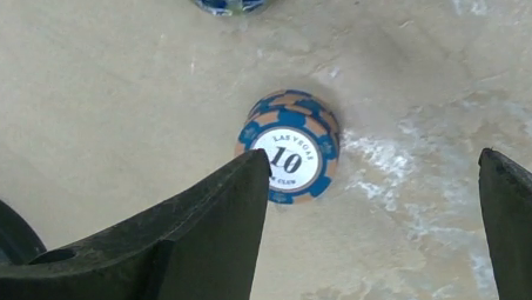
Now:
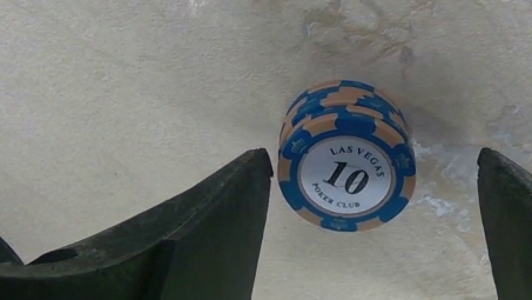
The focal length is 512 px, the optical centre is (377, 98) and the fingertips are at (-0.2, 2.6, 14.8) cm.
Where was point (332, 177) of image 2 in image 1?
[274, 159]
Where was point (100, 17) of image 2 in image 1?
[112, 48]
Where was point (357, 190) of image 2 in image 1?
[293, 169]
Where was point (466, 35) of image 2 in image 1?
[375, 53]
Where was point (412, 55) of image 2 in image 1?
[337, 69]
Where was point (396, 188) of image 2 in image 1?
[322, 169]
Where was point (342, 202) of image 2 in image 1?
[282, 180]
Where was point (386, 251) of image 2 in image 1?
[331, 229]
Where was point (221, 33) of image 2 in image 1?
[198, 57]
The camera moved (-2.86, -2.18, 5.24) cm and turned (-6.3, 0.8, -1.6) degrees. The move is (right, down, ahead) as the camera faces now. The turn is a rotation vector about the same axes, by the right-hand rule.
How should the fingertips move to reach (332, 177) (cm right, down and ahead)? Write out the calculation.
In image 1: (274, 159)
Lens distortion: small
Corrected for the turn = (274, 159) rotated by (6.3, -0.8, 1.6) degrees = (266, 100)
Parallax in y = 100 - 177 = -77 px
Pixels from centre = 100 - 98 = 2 px
Depth = (focal length * move down - pixels from centre * move ahead) / parallax = (512 * (-2.18) - 2 * 5.24) / (-77) = (-1116.16 - 10.48) / (-77) = -1126.64 / (-77) = 14.6 cm
Right of the camera = (x - centre x) * depth / focal length = (332 - 377) * 14.6 / 512 = -1.3 cm
Down from the camera = (y - centre y) * depth / focal length = (177 - 98) * 14.6 / 512 = 2.3 cm
From the fingertips = (right, down, depth) - fingertips = (-1.3, 2.3, 14.6) - (-0.2, 2.6, 14.8) = (-1.1, -0.3, -0.2) cm
Is that point where the fingertips would close? yes
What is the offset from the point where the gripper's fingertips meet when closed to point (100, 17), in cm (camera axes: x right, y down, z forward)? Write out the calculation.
In image 1: (112, 48)
Lens distortion: small
Corrected for the turn = (112, 48) rotated by (6.3, -0.8, 1.6) degrees = (100, -18)
Parallax in y = -18 - 17 = -35 px
Pixels from centre = -18 - 98 = -116 px
Depth = (focal length * move down - pixels from centre * move ahead) / parallax = (512 * (-2.18) - (-116) * 5.24) / (-35) = (-1116.16 - (-607.84)) / (-35) = -508.32 / (-35) = 14.5 cm
Right of the camera = (x - centre x) * depth / focal length = (100 - 377) * 14.5 / 512 = -7.8 cm
Down from the camera = (y - centre y) * depth / focal length = (17 - 98) * 14.5 / 512 = -2.3 cm
From the fingertips = (right, down, depth) - fingertips = (-7.8, -2.3, 14.5) - (-0.2, 2.6, 14.8) = (-7.6, -4.9, -0.3) cm
Is that point where the fingertips would close? no
